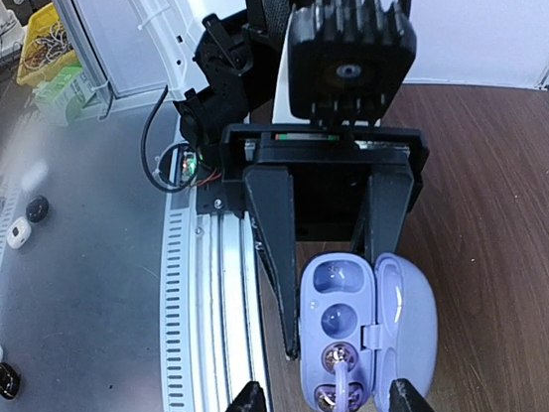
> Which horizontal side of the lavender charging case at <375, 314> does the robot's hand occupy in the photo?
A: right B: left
B: left
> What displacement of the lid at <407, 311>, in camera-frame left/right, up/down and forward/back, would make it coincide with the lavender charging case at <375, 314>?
left: 8 millimetres; down: 6 millimetres; forward: 17 millimetres
